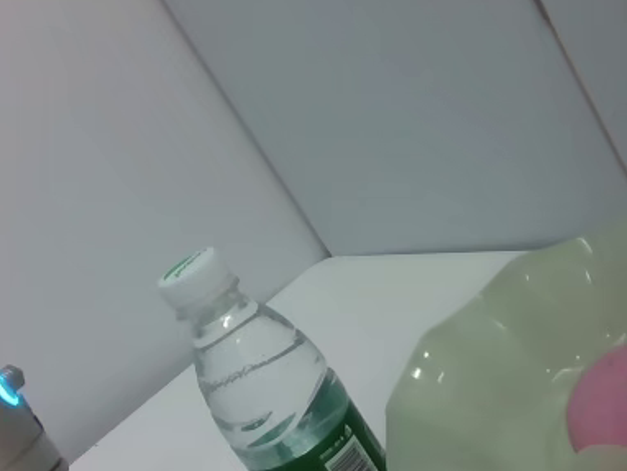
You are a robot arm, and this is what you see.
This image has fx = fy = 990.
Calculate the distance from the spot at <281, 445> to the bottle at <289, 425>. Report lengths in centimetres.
1.0 centimeters
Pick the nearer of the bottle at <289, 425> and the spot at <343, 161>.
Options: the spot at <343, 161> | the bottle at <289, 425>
the bottle at <289, 425>
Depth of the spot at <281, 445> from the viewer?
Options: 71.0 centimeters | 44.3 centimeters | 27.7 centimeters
44.3 centimeters
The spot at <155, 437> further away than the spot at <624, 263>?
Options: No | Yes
Yes
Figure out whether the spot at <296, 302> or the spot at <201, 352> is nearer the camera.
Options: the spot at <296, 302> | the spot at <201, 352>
the spot at <201, 352>
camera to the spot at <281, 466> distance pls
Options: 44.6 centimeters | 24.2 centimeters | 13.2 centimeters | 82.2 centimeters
44.6 centimeters
